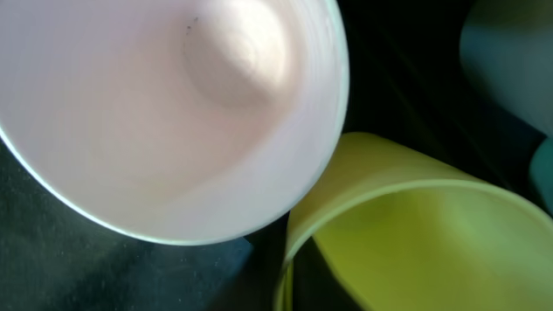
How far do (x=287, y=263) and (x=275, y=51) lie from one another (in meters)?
0.094

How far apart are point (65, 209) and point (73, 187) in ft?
0.443

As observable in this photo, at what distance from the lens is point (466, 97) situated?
0.466 feet

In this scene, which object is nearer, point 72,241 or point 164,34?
point 164,34

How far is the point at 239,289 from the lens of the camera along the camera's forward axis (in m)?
0.065

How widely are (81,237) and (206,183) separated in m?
0.144

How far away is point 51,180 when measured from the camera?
0.212ft

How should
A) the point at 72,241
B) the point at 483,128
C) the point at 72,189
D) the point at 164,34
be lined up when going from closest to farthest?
the point at 72,189
the point at 164,34
the point at 483,128
the point at 72,241

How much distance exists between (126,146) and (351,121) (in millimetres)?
106

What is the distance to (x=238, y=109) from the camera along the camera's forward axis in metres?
0.133

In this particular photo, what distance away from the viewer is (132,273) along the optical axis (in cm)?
19.0

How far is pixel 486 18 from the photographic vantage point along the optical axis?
0.118 metres

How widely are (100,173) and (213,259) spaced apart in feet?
0.409

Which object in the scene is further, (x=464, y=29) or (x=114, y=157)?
(x=464, y=29)

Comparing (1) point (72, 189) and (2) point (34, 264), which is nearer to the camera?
(1) point (72, 189)

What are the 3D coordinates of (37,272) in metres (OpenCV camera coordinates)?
(-0.167, 0.082, 0.192)

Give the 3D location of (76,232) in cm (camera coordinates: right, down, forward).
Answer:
(-12.9, 5.0, 17.8)

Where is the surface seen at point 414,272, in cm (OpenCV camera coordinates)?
(6.4, 5.4, 13.2)

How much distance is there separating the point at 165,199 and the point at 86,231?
137mm

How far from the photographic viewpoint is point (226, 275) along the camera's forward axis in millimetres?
187

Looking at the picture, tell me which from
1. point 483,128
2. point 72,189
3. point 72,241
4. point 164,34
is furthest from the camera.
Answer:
point 72,241

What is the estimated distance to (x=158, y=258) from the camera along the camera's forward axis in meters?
0.184

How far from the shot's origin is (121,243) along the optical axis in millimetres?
180
